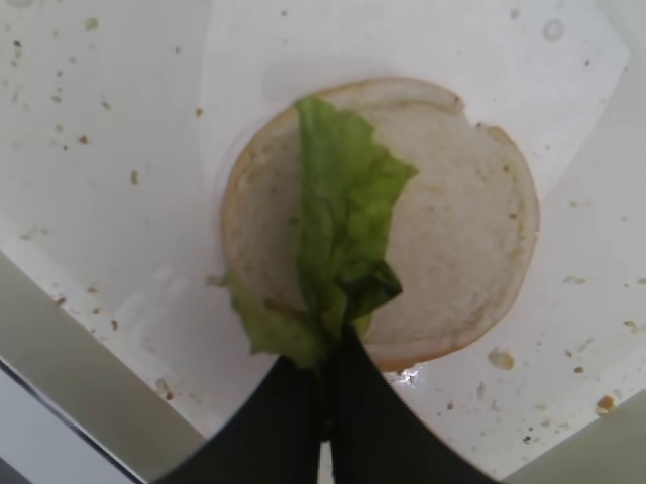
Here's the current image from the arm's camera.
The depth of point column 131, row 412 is 7 inches.
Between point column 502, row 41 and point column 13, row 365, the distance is 7 inches.
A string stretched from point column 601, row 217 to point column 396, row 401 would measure 4 inches.
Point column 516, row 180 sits 5 inches from the camera.
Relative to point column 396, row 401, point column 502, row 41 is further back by 2 inches.
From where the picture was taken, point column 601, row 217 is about 6 inches away.
